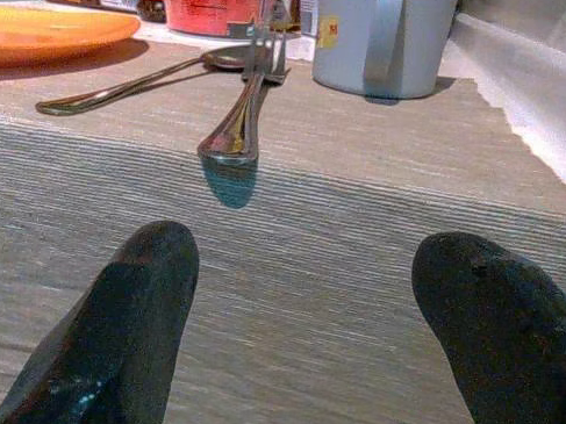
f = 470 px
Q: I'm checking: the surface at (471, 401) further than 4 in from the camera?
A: Nope.
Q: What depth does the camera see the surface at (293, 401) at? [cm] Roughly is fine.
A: Approx. 22 cm.
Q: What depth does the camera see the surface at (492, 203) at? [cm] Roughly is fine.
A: Approx. 16 cm.
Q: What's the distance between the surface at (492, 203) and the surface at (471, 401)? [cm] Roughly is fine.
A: Approx. 9 cm.
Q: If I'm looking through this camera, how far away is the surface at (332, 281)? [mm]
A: Approx. 181 mm.
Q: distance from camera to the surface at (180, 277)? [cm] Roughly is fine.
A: Approx. 9 cm.
